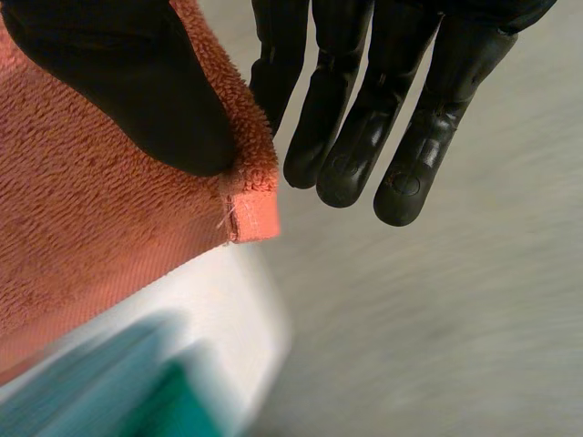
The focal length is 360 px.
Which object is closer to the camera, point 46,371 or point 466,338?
point 46,371

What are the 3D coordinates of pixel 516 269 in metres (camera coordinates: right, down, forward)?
(0.347, 0.081, 0.540)

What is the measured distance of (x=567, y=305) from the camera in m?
0.53

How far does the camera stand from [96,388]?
0.826 feet

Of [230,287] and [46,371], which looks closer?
[46,371]

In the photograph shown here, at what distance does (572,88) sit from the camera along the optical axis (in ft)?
1.51

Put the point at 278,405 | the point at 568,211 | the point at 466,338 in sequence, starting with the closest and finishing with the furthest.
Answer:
the point at 568,211 < the point at 466,338 < the point at 278,405

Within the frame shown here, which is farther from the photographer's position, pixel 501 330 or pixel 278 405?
pixel 278 405

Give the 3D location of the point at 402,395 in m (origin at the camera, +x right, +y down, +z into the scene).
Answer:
(0.212, 0.335, 0.663)

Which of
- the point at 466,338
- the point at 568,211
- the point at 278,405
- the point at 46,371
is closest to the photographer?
the point at 46,371

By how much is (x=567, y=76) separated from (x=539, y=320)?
1.167 ft

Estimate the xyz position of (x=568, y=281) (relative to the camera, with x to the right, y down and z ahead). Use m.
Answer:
(0.413, 0.098, 0.523)

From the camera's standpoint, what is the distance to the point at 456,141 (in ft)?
1.70

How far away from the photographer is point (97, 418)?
9.52 inches

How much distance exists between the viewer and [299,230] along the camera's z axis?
635 millimetres

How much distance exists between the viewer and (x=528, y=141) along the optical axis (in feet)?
1.61

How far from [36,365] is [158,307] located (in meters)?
0.14

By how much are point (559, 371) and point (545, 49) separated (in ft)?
1.58

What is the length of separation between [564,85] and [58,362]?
0.63 metres

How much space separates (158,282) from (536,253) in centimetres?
52.8

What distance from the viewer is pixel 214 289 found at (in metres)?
0.50

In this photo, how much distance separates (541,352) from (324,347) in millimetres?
355

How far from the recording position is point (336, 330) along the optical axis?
668 mm
